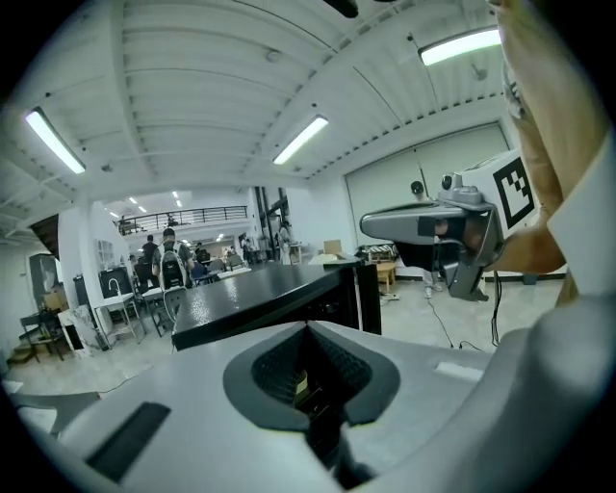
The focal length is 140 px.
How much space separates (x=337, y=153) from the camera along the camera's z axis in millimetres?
2968

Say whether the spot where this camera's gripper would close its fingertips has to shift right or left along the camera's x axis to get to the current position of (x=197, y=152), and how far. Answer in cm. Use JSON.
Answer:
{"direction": "left", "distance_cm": 186.4}

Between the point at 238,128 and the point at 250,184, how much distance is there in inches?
62.84

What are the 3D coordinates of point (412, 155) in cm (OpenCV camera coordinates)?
(209.3, -181.7, 224.2)

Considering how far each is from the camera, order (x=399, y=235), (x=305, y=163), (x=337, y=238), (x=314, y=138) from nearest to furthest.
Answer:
(x=399, y=235), (x=314, y=138), (x=305, y=163), (x=337, y=238)

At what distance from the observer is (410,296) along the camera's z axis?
2.023 m

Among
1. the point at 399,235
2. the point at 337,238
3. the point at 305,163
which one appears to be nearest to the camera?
the point at 399,235

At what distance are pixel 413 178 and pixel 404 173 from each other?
0.206m

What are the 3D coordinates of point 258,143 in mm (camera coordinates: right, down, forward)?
(-855, -1797, 2164)

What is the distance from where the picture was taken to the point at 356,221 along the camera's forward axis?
3.586 metres

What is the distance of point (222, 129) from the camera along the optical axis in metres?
1.587

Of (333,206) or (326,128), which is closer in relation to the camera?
(326,128)

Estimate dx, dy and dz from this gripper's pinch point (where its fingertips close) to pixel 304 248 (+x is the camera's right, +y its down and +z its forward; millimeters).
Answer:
(-99, 28, 4683)

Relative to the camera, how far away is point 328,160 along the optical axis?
3.255 meters

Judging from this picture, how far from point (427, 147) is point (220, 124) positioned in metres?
3.545

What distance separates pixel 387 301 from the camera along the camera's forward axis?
81.26 inches

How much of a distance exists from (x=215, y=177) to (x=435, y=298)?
4.654 m

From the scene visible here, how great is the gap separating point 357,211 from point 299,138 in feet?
7.571

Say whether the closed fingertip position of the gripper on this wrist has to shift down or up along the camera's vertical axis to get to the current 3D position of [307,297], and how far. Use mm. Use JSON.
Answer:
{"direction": "down", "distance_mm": 59}

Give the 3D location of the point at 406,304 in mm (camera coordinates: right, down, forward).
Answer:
(1469, 865, 1823)

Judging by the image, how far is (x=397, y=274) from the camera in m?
2.778

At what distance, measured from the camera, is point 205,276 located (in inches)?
118.22

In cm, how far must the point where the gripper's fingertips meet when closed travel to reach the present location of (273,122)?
252.9

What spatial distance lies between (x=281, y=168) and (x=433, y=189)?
10.944 ft

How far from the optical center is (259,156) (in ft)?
7.480

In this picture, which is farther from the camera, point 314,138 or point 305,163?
point 305,163

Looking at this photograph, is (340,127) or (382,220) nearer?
(382,220)
